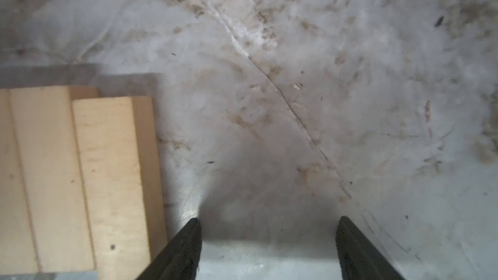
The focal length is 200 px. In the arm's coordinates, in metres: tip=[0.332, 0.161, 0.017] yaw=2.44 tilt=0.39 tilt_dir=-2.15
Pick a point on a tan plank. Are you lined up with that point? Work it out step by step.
Tan plank: at (115, 124)
Spot straight below the gripper: (267, 224)
Offset right in the picture ≈ -0.060 m
Offset up in the picture ≈ 0.049 m
Picture right, in the arm's axes = (cos(yaw), sin(yaw)) = (cos(2.44), sin(2.44)) = (-0.764, 0.645)
Picture up, in the arm's axes = (-sin(yaw), cos(yaw)) = (-0.645, -0.764)
Move = offset right * picture right + offset up * picture up = -0.060 * (-0.764, 0.645) + 0.049 * (-0.645, -0.764) = (0.014, -0.076) m
Target = tip + move = (0.332, 0.161) + (0.014, -0.076) = (0.346, 0.085) m
Distance to move = sqrt(0.014^2 + (-0.076)^2) = 0.077 m
Lined up (within 0.02 m)? 0.077 >= 0.02, so no
